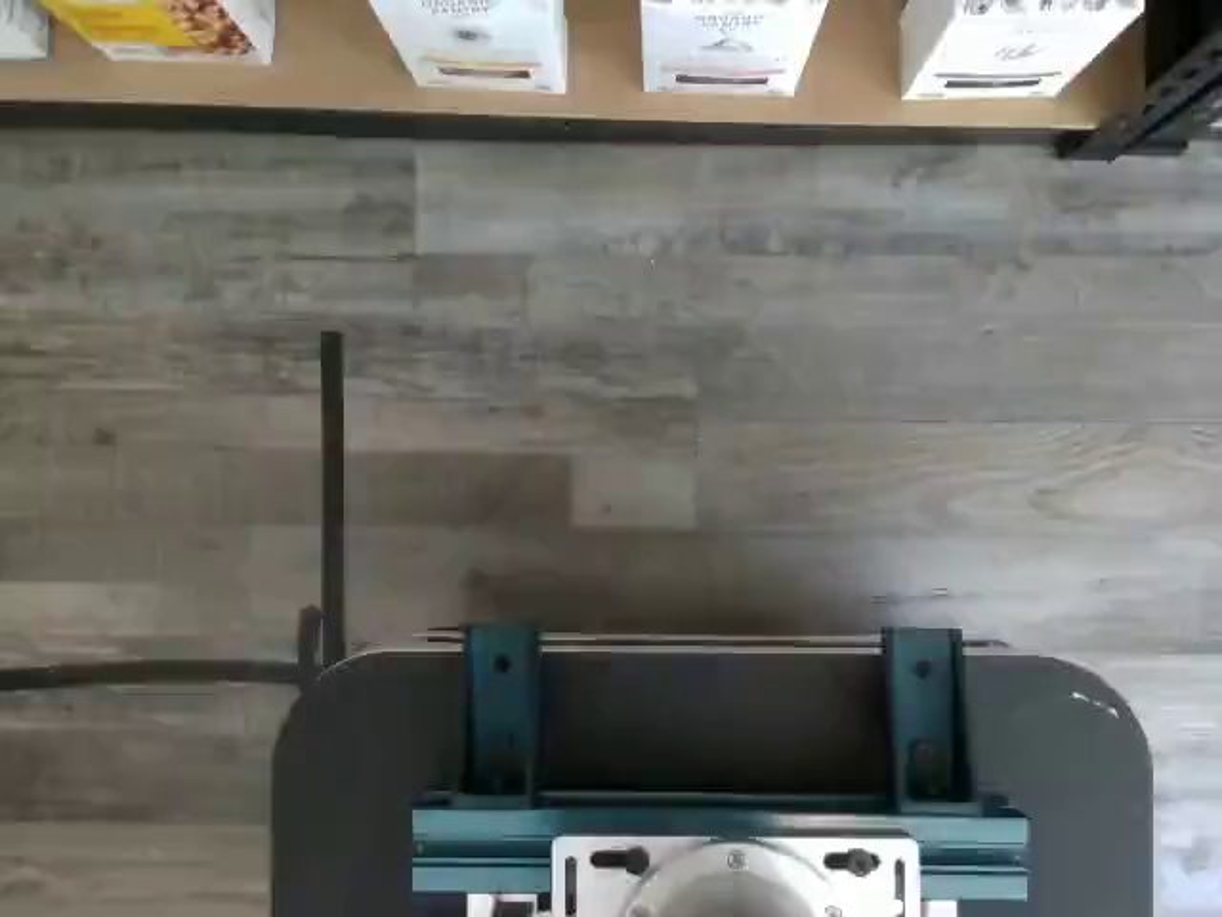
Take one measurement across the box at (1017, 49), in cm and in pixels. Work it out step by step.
Real size ≈ 14.3 cm
Edges: (902, 49), (1102, 49)
Size in pixels = 1102 - 902 = 200 px
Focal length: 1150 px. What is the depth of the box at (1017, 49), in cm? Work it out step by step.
Depth = focal length · real size / size in pixels = 1150 · 14.3 / 200 = 82.2 cm
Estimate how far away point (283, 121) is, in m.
0.98
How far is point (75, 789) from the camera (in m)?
1.00
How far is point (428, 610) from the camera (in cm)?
99.2
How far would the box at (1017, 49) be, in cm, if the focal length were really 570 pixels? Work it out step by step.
Depth = focal length · real size / size in pixels = 570 · 14.3 / 200 = 40.8 cm
